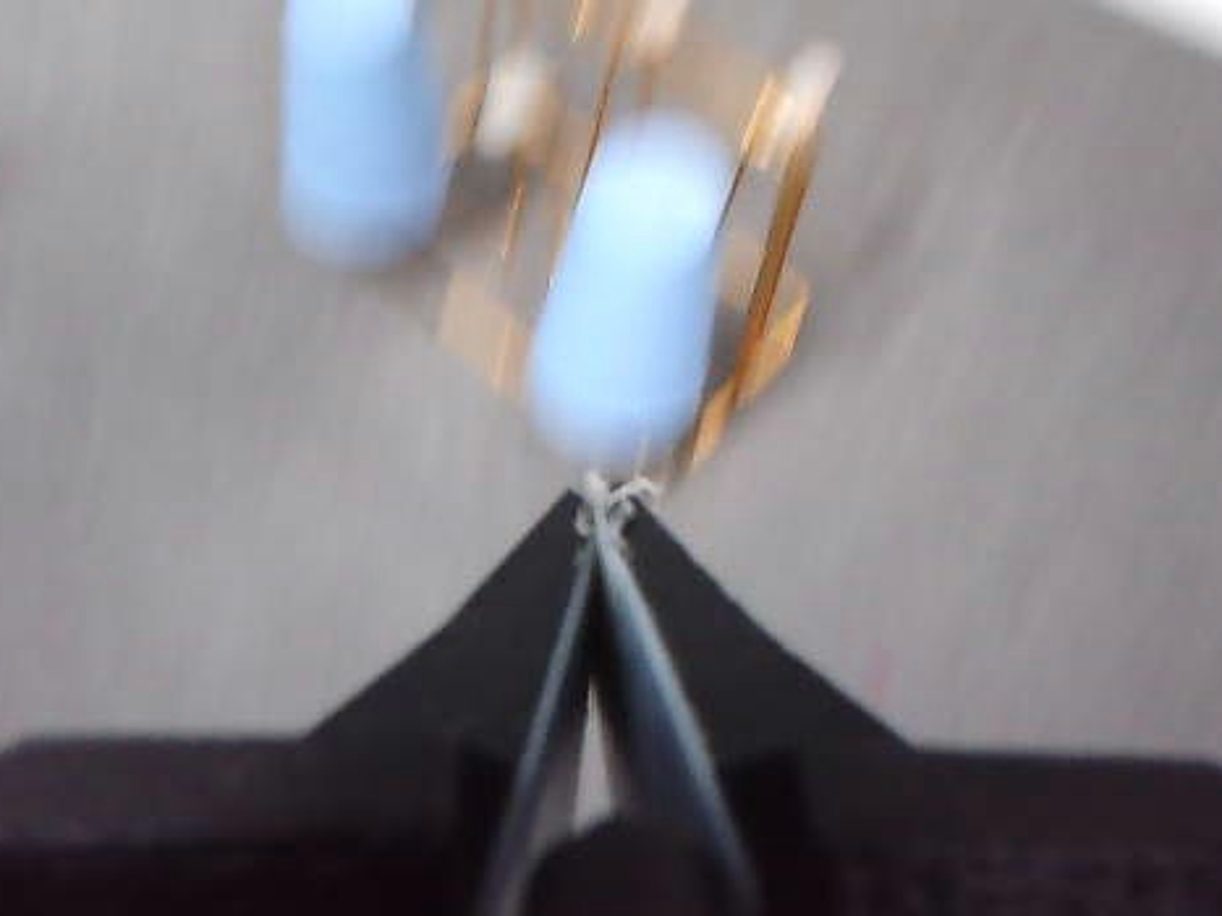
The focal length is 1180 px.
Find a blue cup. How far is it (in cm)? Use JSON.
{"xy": [621, 346], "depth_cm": 48.3}
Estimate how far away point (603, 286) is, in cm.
46.7
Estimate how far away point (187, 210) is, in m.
0.619
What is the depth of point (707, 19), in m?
0.751
